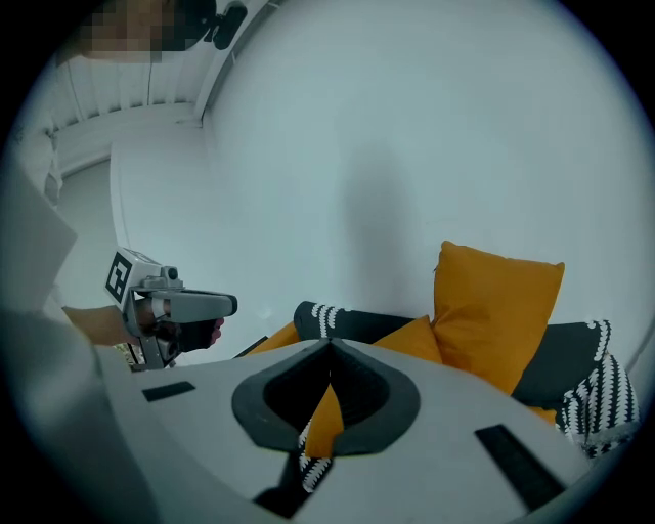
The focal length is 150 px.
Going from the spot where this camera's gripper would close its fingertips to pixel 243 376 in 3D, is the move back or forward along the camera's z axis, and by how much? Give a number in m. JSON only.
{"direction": "back", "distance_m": 0.053}

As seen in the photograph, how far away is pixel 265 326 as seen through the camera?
60.26 inches

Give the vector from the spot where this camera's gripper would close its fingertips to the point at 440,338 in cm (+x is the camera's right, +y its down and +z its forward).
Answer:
(31.5, 15.8, 24.3)

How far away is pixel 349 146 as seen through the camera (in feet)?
1.579

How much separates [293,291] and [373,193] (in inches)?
31.30

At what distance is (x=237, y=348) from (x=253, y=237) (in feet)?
3.788

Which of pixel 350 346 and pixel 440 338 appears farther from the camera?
pixel 440 338

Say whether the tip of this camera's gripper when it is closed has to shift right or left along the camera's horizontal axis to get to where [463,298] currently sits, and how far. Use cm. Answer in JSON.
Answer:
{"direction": "right", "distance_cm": 33.2}

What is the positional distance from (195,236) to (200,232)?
0.053 metres

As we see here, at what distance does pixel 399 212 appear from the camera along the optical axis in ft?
1.530

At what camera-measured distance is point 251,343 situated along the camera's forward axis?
1.447m

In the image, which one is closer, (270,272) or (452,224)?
(452,224)

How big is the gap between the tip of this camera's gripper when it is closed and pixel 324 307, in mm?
772

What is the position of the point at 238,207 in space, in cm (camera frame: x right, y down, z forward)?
(-77.7, -47.4, 117.6)

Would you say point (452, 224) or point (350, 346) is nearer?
point (350, 346)

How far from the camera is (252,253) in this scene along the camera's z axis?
1.278m

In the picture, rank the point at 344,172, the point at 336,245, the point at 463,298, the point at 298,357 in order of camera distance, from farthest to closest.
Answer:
the point at 336,245 → the point at 344,172 → the point at 463,298 → the point at 298,357

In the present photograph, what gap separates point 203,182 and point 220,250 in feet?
2.315

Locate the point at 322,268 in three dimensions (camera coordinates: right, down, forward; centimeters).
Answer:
(-3.4, 3.2, 78.1)

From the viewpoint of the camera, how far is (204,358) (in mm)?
1089

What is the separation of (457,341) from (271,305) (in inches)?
55.03

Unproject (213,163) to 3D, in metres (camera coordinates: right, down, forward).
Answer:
(-1.231, -1.053, 1.244)

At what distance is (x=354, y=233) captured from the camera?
1.979 feet

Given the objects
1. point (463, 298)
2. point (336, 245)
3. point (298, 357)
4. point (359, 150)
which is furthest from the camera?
point (336, 245)

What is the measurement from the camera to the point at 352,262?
2.152 feet

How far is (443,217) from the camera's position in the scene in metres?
0.387

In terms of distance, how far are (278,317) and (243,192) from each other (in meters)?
1.126
